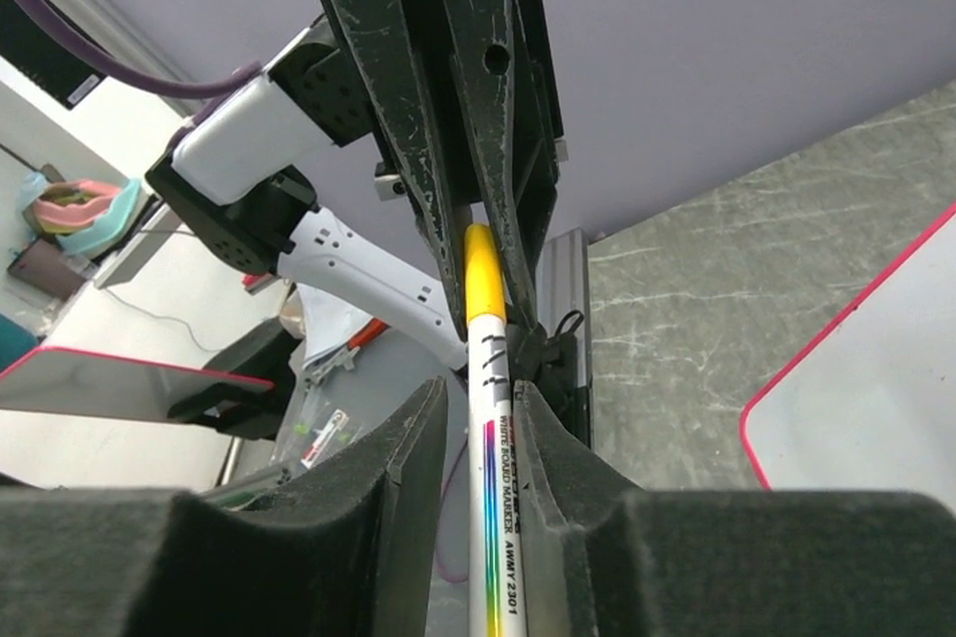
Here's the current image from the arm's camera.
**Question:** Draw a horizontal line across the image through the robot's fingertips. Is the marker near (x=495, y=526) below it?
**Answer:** yes

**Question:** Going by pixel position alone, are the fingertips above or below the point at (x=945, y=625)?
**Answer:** above

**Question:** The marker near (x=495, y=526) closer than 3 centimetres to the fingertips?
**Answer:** no

